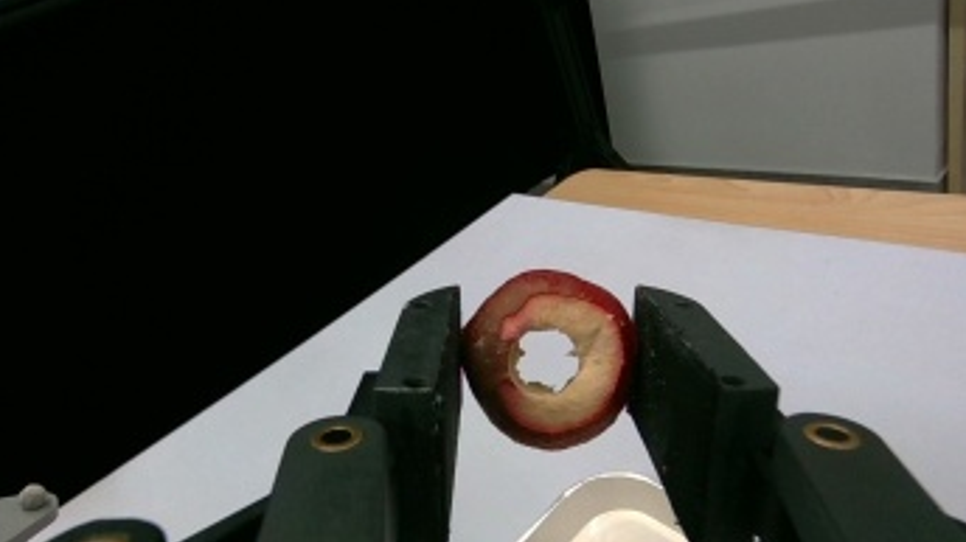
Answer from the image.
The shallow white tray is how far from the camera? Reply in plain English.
I'd estimate 27.6 centimetres.

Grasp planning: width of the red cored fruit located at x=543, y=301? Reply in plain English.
About 2.2 centimetres.

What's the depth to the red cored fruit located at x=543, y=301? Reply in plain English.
About 8.0 centimetres from the camera.

